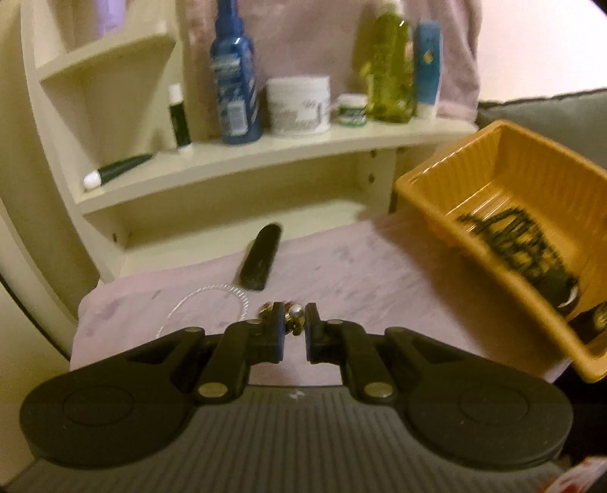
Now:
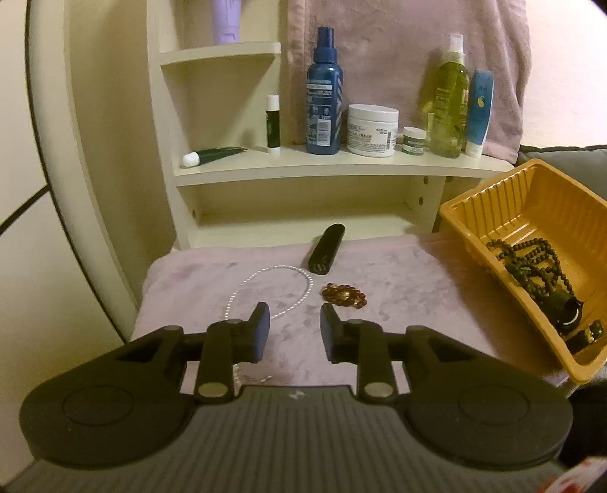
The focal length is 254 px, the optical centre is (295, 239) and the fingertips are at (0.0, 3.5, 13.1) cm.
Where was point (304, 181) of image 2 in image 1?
[225, 179]
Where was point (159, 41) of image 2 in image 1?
[35, 54]
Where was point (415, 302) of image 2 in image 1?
[376, 309]
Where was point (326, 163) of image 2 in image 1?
[248, 153]
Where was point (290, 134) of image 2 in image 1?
[205, 127]
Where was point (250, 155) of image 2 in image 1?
[159, 161]
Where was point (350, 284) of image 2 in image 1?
[293, 299]
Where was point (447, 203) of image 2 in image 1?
[402, 177]
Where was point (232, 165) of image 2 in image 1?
[140, 176]
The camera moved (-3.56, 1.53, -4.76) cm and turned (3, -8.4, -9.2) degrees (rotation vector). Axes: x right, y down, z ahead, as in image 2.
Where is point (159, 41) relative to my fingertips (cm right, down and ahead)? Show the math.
Match in image 1: (35, 54)
Lens distortion: too large to triangulate
Depth by eye ≈ 15.0 cm
Right of the camera ≈ -12.2 cm
Down from the camera ≈ -17.8 cm
Offset = (right, down, depth) − fingertips = (-12.2, -17.8, 15.0) − (0.0, 3.5, 13.1) = (-12.2, -21.3, 1.9) cm
Is that point where the fingertips would close? no
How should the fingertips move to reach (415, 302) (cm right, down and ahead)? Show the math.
Match in image 1: (376, 309)
Lens distortion: significant, but it mostly cancels in the depth
With the camera's turn undone = (376, 309) rotated by (-3, 8.4, 9.2) degrees = (406, 344)
Parallax in y = 344 − 302 = 42 px
Pixels from centre = 344 − 239 = 105 px
Depth = (focal length × move down − pixels from centre × move ahead) / parallax = (254 × 1.53 − 105 × (-4.76)) / 42 = (388.62 − (-499.8)) / 42 = 888.42 / 42 = 21.2 cm
Right of the camera ≈ 11.1 cm
Down from the camera ≈ 5.8 cm
Offset = (right, down, depth) − fingertips = (11.1, 5.8, 21.2) − (0.0, 3.5, 13.1) = (11.1, 2.3, 8.1) cm
Is that point where the fingertips would close? no
